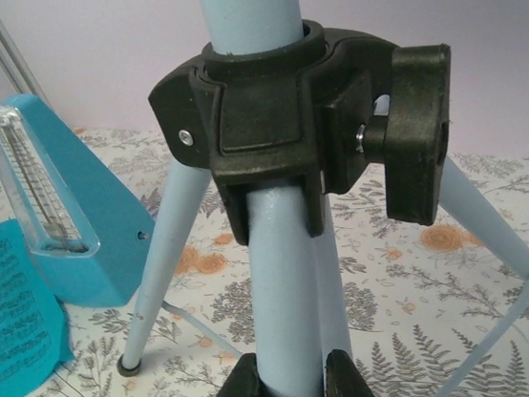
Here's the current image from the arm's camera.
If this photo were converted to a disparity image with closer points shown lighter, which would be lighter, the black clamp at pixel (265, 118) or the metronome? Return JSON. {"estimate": "the black clamp"}
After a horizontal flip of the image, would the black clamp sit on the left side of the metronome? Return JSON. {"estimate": "yes"}
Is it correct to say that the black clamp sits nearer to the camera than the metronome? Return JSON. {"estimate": "yes"}
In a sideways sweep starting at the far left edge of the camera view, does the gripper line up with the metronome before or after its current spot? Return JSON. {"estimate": "before"}
